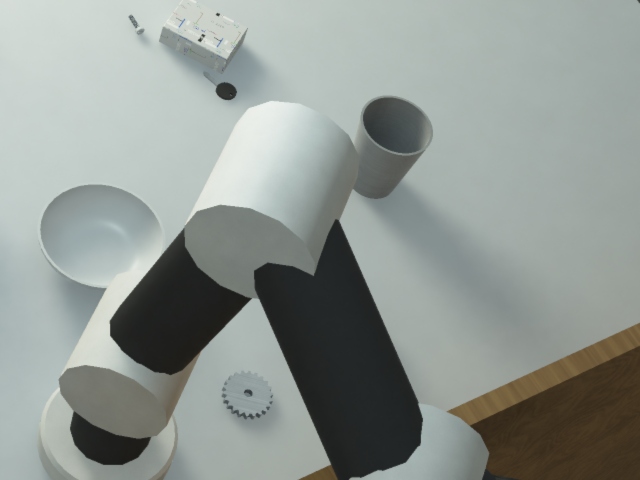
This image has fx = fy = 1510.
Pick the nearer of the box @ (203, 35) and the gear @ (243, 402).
gear
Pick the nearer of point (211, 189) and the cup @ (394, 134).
point (211, 189)
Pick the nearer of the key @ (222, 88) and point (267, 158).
point (267, 158)
